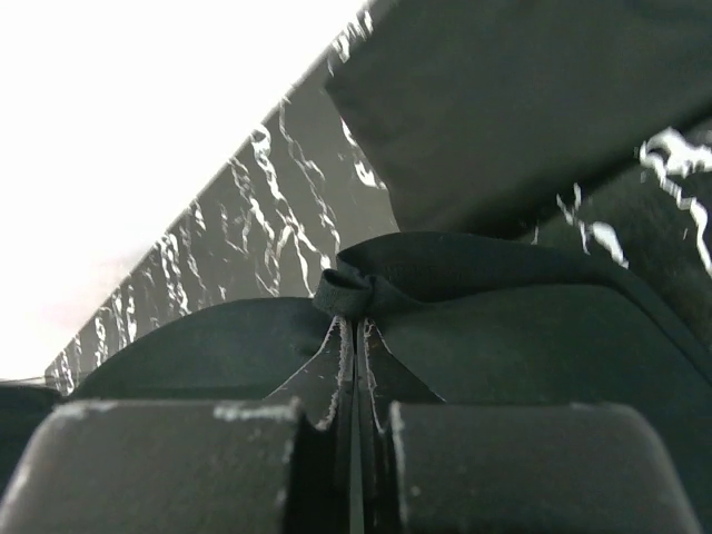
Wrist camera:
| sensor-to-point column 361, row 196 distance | 374 millimeters |
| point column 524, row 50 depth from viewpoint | 272 millimeters |
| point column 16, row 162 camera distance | 394 millimeters |
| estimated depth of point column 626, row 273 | 245 millimeters |
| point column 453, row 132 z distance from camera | 299 millimeters |
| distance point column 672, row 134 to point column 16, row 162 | 513 millimeters |
